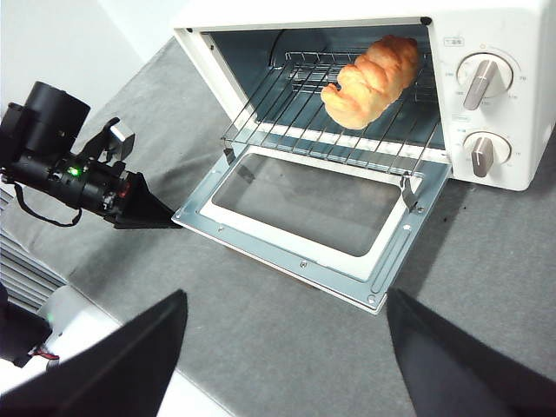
Is the oven @ [486, 27] leftward or rightward of the gripper?

right

gripper has to go right for the bread @ [370, 81]?

Yes.

Guess how far the oven @ [486, 27] is from the lens. In cm, please.

24.4

Tell me whether the jaws would still fall short of the bread @ [370, 81] once pushed 20 cm along their axis.

Yes.

